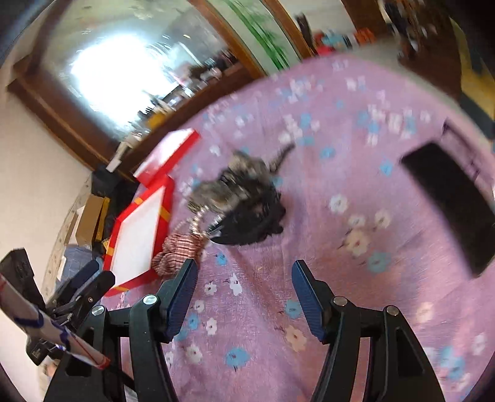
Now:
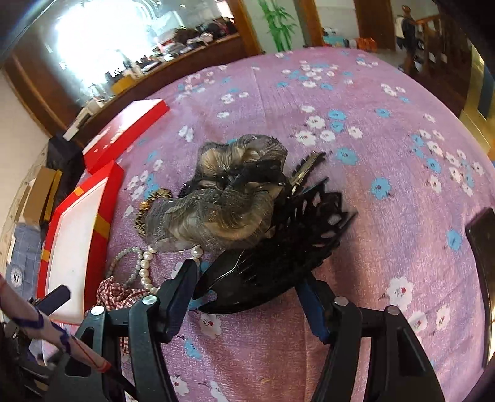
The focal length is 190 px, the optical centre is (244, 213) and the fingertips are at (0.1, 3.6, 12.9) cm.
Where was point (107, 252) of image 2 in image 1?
[168, 229]
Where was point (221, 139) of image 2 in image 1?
[237, 150]
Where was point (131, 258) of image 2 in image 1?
[186, 226]
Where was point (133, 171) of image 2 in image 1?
[181, 179]
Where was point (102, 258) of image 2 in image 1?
[165, 234]
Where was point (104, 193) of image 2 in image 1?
[164, 194]
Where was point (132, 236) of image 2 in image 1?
[186, 214]
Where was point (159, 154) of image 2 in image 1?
[199, 166]
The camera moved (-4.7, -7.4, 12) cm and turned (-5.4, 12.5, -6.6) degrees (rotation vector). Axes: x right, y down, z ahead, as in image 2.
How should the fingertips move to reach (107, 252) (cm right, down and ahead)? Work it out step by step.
Same point in image 1: (168, 229)
Lens distortion: too large to triangulate
Depth by eye ≈ 20.1 cm
Right of the camera ≈ -18.2 cm
Down from the camera ≈ 5.1 cm
Offset = (right, down, depth) - fingertips = (-18.2, 5.1, 20.1) - (0.1, 3.6, 12.9) = (-18.3, 1.5, 7.2) cm
Between the fingers? no
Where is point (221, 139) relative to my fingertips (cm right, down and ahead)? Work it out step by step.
Same point in image 1: (237, 150)
Lens distortion: too large to triangulate
Depth by eye ≈ 23.4 cm
Right of the camera ≈ -2.9 cm
Down from the camera ≈ -9.6 cm
Offset = (right, down, depth) - fingertips = (-2.9, -9.6, 23.4) - (0.1, 3.6, 12.9) = (-3.0, -13.2, 10.5) cm
Between the fingers? no
